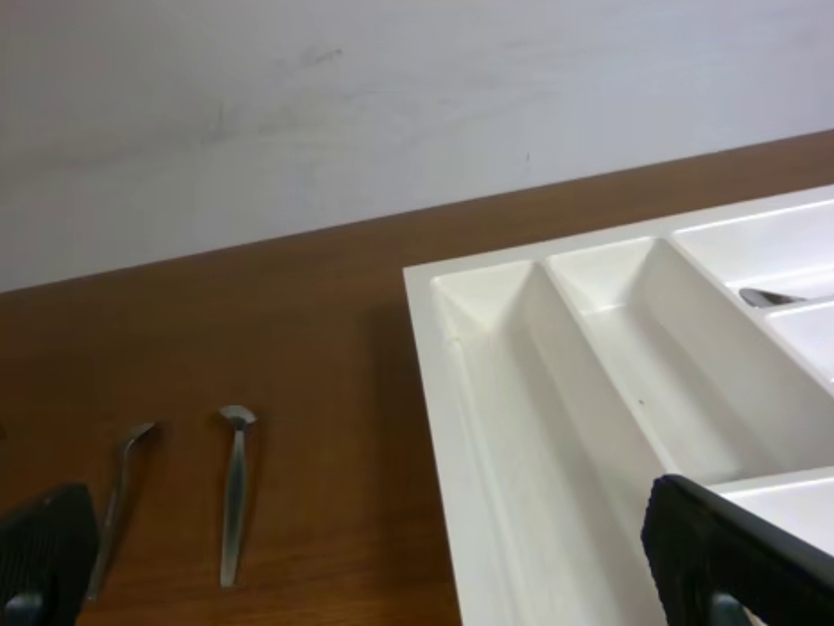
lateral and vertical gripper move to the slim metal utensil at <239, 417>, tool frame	9.1 cm to the left and 16.7 cm down
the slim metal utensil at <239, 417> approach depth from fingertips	24.6 cm
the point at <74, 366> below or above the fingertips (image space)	above
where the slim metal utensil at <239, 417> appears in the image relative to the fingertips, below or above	above
